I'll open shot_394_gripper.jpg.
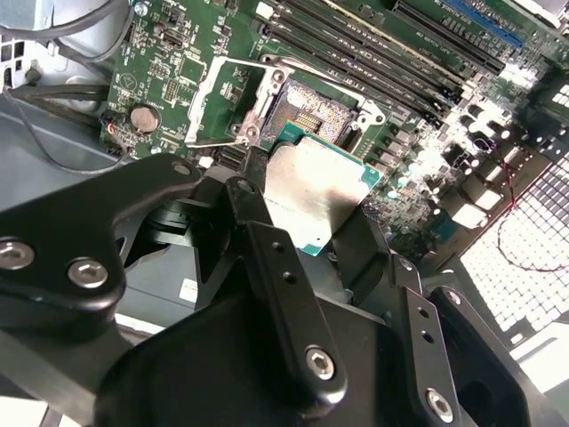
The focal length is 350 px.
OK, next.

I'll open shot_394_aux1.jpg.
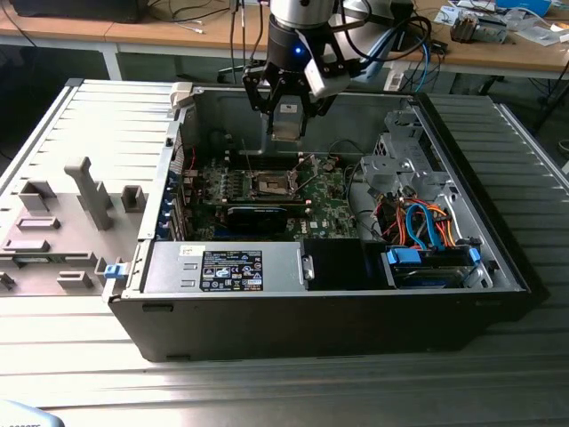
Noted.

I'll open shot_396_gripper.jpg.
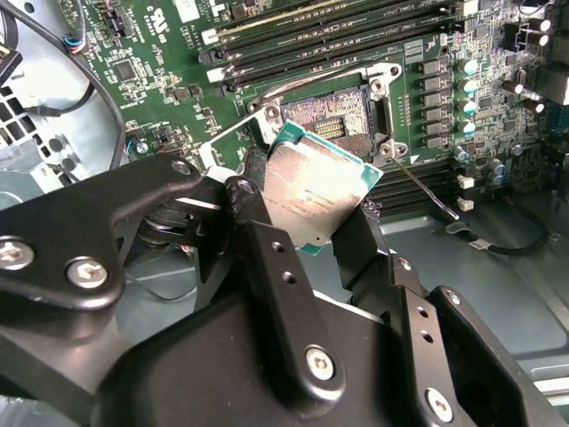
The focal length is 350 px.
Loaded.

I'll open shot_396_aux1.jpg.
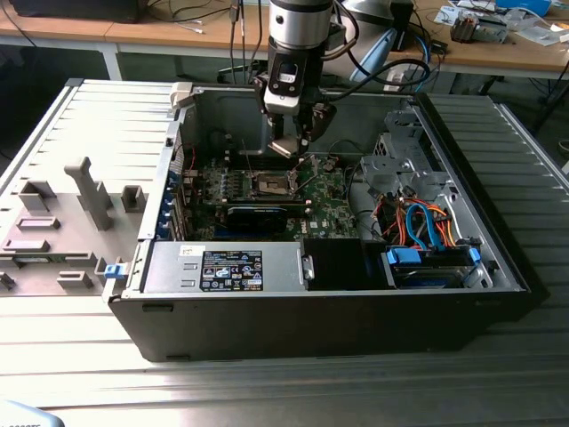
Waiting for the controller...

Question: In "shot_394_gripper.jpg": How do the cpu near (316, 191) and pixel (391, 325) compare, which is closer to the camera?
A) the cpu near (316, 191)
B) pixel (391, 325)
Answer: B)

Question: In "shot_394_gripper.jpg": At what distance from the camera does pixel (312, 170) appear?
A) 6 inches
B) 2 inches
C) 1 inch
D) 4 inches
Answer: A)

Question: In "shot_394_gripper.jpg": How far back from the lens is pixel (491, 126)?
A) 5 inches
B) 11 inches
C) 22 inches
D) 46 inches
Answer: B)

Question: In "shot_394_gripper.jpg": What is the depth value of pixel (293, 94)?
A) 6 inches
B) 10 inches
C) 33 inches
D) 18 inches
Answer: B)

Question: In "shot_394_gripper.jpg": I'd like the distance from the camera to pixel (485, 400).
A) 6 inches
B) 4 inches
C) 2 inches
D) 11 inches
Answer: B)

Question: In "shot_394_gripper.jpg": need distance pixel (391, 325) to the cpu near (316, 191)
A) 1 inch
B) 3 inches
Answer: B)

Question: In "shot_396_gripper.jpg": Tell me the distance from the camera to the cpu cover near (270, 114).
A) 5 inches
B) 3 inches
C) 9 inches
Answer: C)

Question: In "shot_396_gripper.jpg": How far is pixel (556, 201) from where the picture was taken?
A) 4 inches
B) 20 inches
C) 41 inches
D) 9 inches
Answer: D)

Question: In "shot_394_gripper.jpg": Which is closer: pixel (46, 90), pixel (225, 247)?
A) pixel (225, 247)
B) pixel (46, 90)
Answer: A)

